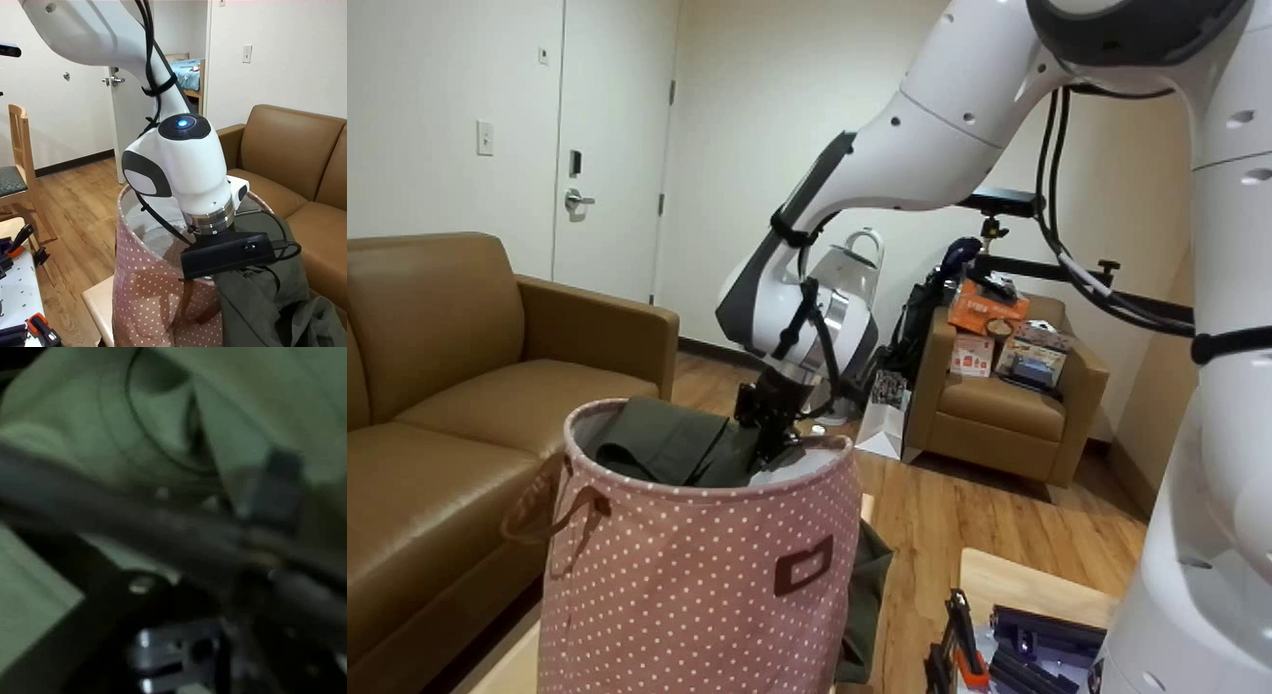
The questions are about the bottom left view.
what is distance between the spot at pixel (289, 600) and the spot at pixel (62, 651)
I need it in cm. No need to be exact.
4 cm

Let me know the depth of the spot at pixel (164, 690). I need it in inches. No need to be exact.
5 in

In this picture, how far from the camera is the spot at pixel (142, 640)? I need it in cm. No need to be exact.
11 cm

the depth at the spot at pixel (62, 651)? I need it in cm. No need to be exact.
10 cm

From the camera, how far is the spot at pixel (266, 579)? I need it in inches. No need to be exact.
4 in

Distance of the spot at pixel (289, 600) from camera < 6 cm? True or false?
False

